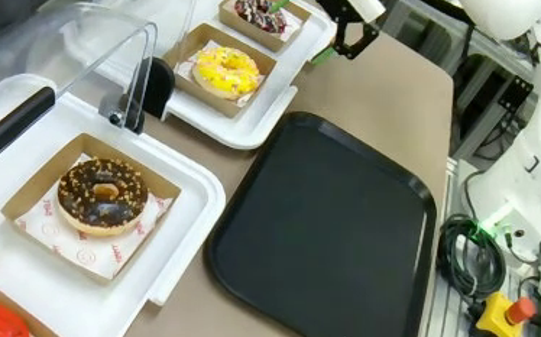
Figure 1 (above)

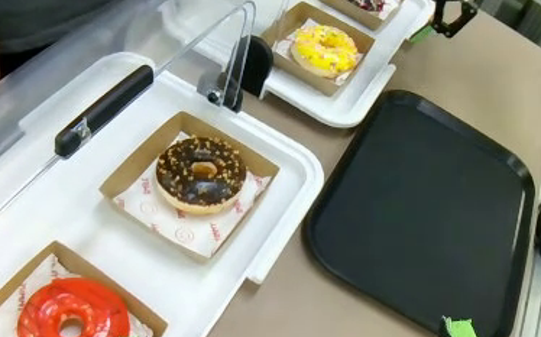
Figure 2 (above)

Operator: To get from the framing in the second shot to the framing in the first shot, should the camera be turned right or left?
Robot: Right.
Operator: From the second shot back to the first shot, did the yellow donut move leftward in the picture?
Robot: Yes.
